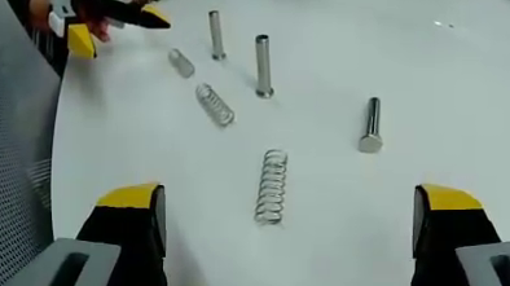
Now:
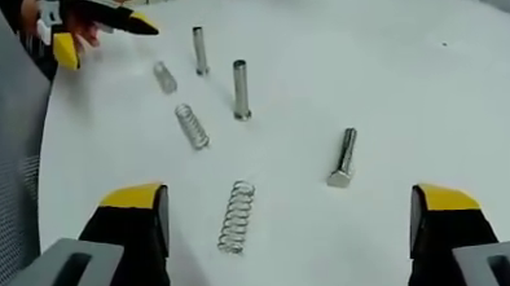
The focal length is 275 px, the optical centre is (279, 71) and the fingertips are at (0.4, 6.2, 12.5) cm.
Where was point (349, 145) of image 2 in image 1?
[375, 113]
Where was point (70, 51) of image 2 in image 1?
[86, 40]
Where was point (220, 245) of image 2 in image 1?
[257, 216]
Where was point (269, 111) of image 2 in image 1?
[291, 88]
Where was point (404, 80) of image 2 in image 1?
[417, 58]
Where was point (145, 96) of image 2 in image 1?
[161, 82]
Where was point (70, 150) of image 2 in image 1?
[85, 139]
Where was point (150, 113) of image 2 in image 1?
[168, 99]
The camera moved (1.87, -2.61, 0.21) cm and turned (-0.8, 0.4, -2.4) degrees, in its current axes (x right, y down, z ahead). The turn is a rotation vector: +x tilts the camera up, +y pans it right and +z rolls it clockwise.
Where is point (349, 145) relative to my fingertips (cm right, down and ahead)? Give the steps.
Match in image 1: (375, 113)
Lens distortion: small
Without the rotation = (375, 113) rotated by (0.8, -0.4, 2.4) degrees = (371, 113)
Disparity in y = 113 - 145 = -32 px
Pixels from centre = 113 - 71 = 42 px
Depth = (focal length · move down - pixels from centre · move ahead) / disparity = (275 · (-2.61) - 42 · 0.21) / (-32) = (-717.75 - 8.82) / (-32) = -726.57 / (-32) = 22.7 cm
Right of the camera ≈ 6.1 cm
Down from the camera ≈ 6.4 cm
Offset = (right, down, depth) - fingertips = (6.1, 6.4, 22.7) - (0.4, 6.2, 12.5) = (5.7, 0.2, 10.2) cm
Between the fingers? no
